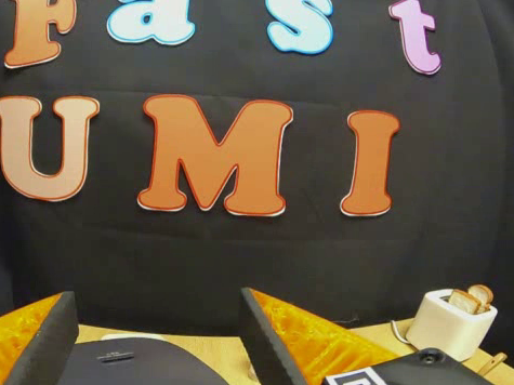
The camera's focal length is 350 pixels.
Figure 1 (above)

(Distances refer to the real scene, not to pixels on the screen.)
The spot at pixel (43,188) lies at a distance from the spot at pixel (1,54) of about four hundred forty-five millimetres.
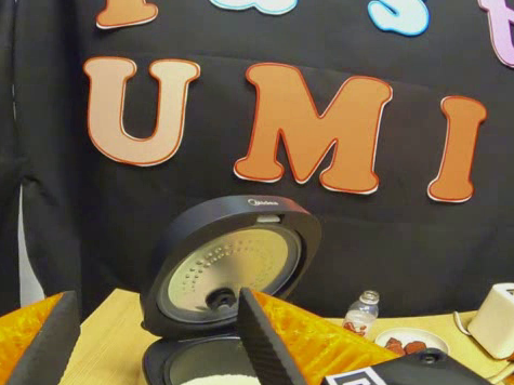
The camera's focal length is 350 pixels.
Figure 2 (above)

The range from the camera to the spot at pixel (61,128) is eight hundred twenty-six millimetres.
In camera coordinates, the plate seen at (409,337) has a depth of seven hundred forty-seven millimetres.
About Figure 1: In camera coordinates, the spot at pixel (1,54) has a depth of six hundred sixty-two millimetres.
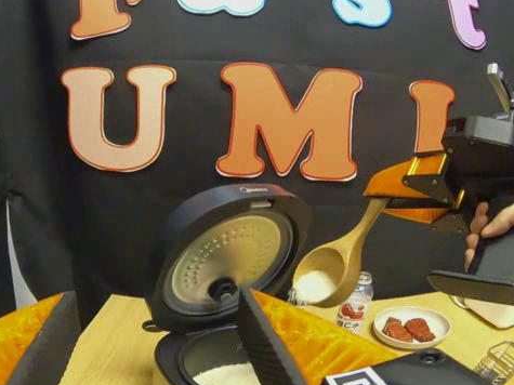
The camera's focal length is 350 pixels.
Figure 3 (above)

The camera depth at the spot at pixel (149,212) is eight hundred sixty-six millimetres.
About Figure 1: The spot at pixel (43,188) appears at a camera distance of seven hundred fifty-four millimetres.
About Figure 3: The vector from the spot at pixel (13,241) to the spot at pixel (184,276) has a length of seven hundred forty-seven millimetres.
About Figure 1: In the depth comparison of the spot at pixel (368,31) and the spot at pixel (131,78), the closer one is the spot at pixel (131,78).
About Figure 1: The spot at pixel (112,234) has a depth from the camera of seven hundred ninety-two millimetres.
